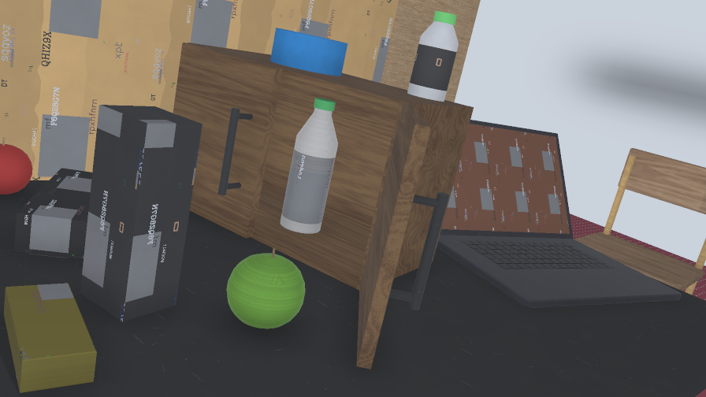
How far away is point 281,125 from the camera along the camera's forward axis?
1.04 metres

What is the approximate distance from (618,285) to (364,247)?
0.42 meters

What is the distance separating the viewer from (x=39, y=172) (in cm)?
108.1

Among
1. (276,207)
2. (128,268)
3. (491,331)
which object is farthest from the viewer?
(276,207)

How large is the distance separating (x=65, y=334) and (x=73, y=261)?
0.674 ft

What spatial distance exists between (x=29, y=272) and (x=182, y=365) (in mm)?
221

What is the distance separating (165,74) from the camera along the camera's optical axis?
117.6 cm

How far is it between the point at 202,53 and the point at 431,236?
1.534 ft

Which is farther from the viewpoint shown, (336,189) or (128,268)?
(336,189)

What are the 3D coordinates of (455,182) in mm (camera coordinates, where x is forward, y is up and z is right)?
(1053, 29, 182)

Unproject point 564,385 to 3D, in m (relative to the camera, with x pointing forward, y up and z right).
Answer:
(0.622, -0.196, 0.222)

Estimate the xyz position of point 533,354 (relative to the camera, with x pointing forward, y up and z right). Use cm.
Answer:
(67.5, -17.8, 20.6)

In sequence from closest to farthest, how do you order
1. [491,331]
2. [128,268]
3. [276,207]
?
[128,268] → [491,331] → [276,207]

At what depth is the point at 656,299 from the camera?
3.107 ft

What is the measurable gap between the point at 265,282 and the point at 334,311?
132 millimetres

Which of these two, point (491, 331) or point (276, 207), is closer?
point (491, 331)

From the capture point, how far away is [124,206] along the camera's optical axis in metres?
0.54

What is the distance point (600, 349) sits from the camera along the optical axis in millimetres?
728

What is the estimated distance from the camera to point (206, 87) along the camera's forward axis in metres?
0.84

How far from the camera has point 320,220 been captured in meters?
0.89

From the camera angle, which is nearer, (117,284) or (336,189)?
(117,284)

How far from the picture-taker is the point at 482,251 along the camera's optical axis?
3.166 feet

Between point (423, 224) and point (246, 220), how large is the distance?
247 millimetres
